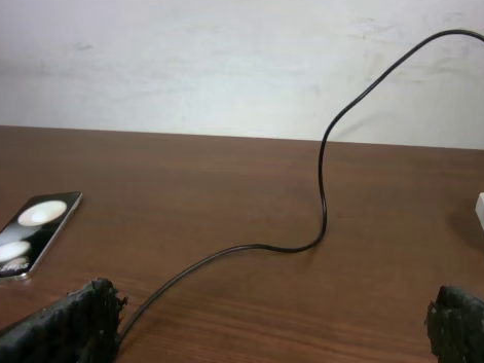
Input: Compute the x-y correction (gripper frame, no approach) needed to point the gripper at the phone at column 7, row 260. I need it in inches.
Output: 11.7 inches left; 6.4 inches down
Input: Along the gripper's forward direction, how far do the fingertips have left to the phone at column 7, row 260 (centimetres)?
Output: approximately 21.7 centimetres
